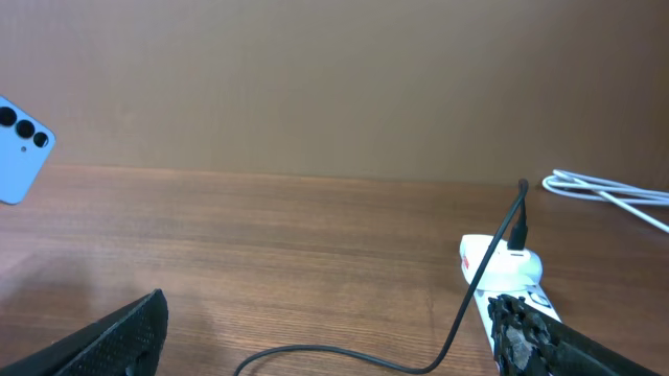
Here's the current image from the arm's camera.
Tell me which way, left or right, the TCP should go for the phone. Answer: left
